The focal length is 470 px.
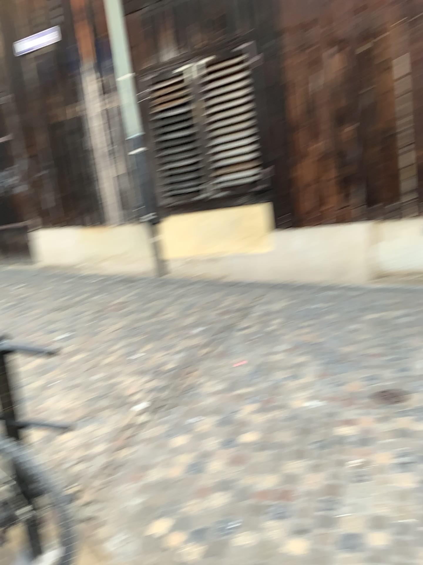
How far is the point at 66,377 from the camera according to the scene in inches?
147

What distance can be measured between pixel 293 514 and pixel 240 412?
3.19ft

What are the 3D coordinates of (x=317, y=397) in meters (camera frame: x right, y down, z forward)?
(0.69, 0.76, 3.09)

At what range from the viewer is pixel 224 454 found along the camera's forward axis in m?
2.60

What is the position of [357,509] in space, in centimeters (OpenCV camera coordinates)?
(63, 100, 206)

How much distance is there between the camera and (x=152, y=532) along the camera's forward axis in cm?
211

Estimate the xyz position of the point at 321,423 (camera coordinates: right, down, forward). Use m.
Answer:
(0.64, 0.84, 2.77)

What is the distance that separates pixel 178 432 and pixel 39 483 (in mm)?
1290

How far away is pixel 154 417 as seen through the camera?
3086 mm

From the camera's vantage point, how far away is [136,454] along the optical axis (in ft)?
8.82

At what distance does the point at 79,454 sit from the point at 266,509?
117cm

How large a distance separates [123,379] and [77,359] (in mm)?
647

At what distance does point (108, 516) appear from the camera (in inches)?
88.2

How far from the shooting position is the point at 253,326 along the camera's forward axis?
4613 millimetres

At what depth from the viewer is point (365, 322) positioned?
14.1 feet

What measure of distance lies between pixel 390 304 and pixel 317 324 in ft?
2.78

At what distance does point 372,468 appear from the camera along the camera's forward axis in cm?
232
